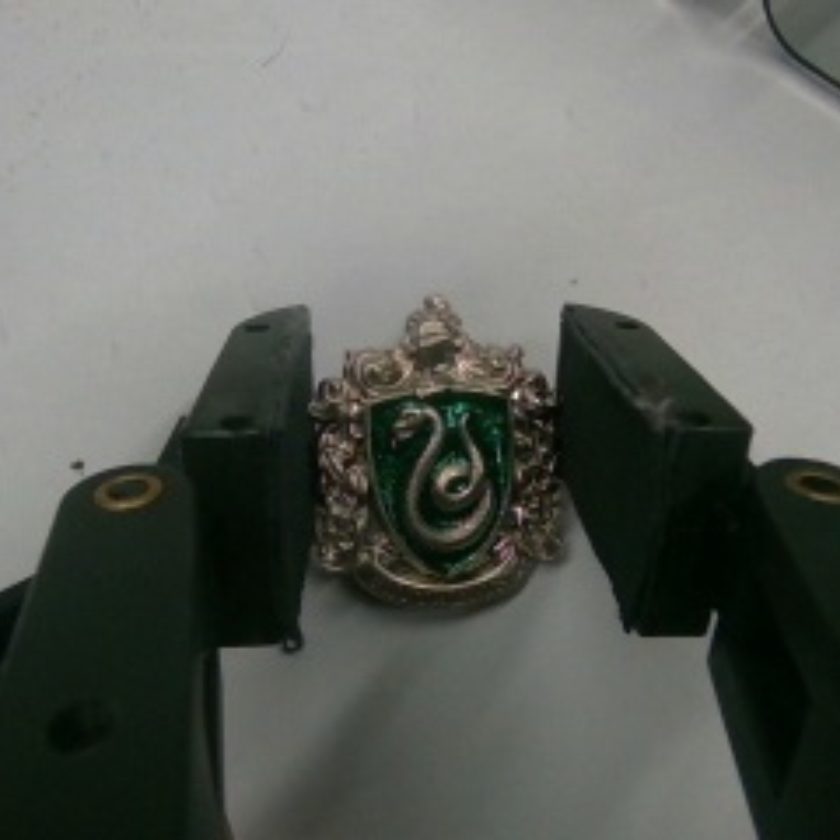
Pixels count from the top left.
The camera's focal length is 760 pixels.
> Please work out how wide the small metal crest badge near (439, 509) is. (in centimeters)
2.9
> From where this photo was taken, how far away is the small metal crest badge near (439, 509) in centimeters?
9.0
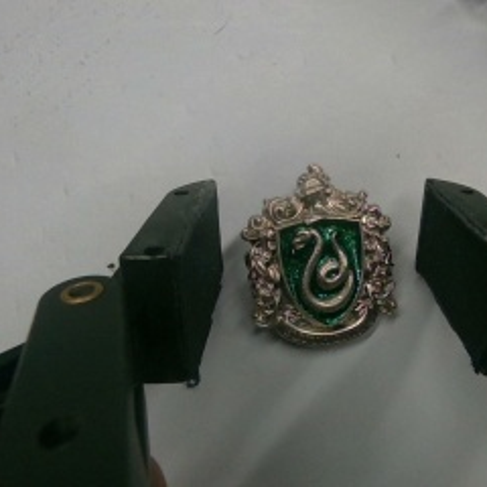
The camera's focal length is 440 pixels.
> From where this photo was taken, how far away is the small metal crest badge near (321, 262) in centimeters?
9.7
